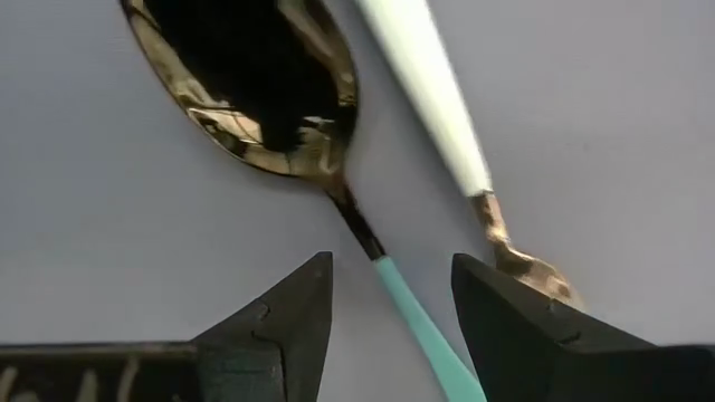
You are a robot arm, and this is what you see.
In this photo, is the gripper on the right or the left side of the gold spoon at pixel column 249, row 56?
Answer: right
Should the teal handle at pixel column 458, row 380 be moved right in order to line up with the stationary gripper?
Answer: no
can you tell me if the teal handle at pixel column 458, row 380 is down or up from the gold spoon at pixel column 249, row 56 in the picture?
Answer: down
